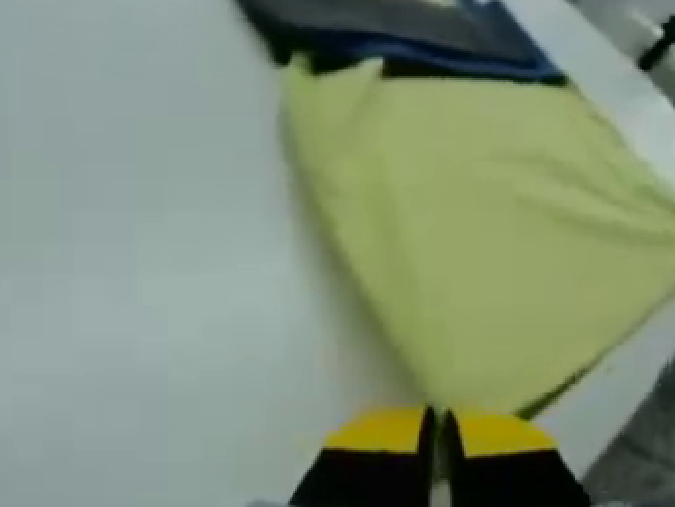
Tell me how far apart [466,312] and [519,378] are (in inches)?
1.51

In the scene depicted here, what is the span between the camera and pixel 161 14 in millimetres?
238

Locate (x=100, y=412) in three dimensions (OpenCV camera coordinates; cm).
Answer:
(-8.5, 5.3, 12.0)

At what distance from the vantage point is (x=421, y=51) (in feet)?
0.95

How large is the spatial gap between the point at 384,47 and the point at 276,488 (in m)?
0.27

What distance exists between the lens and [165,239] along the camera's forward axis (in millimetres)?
161

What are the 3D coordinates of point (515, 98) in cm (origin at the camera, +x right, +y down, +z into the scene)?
(14.6, -13.2, 31.1)

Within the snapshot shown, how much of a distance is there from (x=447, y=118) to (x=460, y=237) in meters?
0.10

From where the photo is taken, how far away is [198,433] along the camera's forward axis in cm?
12.7

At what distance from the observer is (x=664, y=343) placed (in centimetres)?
21.2

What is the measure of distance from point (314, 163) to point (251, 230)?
0.05 metres

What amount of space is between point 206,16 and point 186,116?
10.9 centimetres

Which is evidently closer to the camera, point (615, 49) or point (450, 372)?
point (450, 372)

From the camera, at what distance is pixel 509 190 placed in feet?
0.76

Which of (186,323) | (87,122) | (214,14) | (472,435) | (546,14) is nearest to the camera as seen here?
(472,435)

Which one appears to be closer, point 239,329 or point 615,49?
point 239,329

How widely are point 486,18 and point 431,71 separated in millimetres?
186

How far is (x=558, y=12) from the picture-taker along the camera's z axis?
1.966ft

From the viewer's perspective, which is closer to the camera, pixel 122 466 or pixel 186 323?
pixel 122 466

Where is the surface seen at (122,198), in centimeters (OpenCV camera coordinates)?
(-9.6, -2.2, 16.4)

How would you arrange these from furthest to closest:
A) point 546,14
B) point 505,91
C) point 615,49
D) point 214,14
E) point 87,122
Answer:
point 615,49
point 546,14
point 505,91
point 214,14
point 87,122

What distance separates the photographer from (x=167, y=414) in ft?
0.42

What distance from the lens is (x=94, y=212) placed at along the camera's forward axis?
15.6cm
